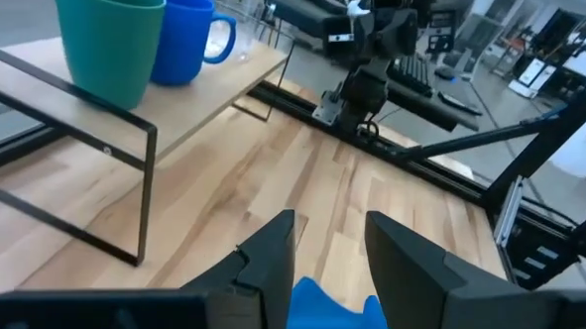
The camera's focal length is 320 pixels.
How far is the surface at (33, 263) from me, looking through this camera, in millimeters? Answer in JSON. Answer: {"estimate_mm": 312}
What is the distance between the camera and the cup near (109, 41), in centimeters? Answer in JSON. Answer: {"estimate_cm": 25.0}
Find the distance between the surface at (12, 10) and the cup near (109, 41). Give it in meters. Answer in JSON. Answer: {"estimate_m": 2.669}
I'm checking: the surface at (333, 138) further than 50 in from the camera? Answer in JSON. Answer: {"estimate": false}
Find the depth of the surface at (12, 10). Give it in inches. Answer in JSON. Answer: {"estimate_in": 83.7}
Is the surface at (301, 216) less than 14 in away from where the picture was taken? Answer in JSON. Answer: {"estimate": false}
